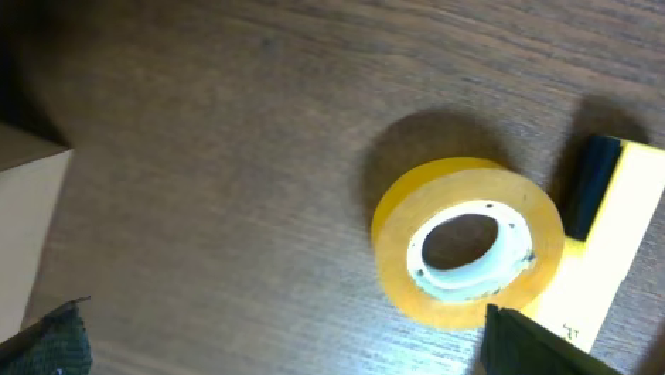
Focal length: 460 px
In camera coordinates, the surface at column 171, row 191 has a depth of 6.3in.
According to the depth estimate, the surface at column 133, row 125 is 6.1in from the camera.
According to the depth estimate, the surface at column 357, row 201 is 6.4in from the camera.
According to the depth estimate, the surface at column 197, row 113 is 6.1in from the camera.
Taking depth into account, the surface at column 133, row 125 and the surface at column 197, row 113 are 0.9in apart.
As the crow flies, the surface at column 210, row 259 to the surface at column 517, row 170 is 4.4in.
